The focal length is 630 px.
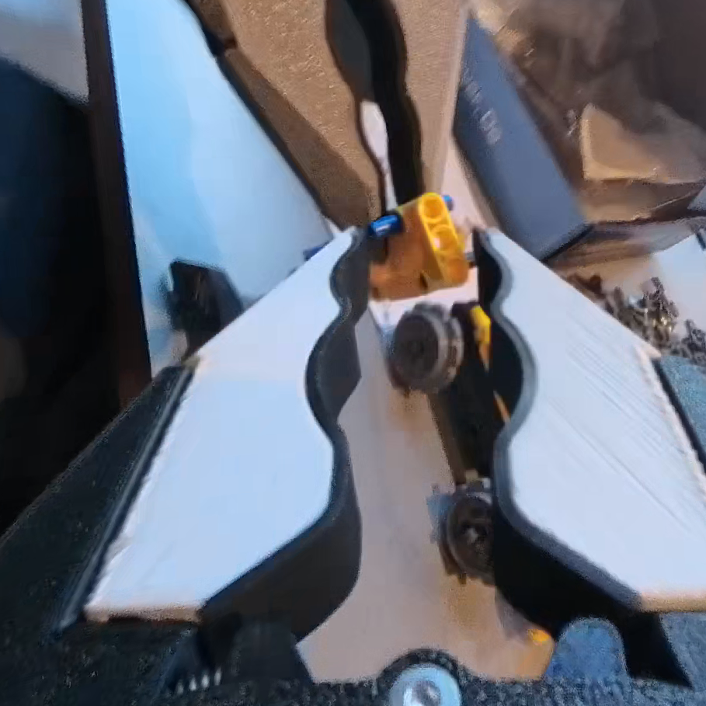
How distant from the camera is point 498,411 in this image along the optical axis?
10.88 inches

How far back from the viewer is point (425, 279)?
0.508 ft

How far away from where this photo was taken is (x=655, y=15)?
435 mm

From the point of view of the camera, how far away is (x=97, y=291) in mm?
337

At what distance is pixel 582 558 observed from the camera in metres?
0.067

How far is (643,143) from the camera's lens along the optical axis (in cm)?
39.7

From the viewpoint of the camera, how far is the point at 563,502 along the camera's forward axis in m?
0.073

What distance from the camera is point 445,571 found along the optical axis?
0.258 metres

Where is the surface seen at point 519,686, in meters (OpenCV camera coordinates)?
(0.015, 0.028, 0.054)

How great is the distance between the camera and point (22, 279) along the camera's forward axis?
31.1cm
